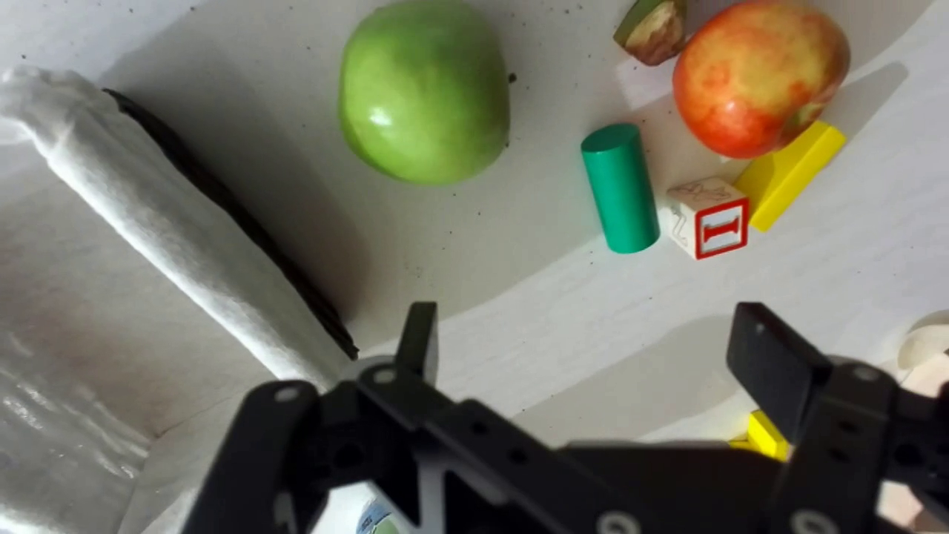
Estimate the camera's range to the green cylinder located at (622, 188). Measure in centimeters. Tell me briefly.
Close to 26.5 cm.
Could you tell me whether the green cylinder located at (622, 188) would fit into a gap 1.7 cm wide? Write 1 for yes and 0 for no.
0
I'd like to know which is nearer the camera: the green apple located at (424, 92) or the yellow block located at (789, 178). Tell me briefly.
The green apple, I think.
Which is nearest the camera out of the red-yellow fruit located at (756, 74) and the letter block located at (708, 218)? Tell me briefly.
The red-yellow fruit, I think.
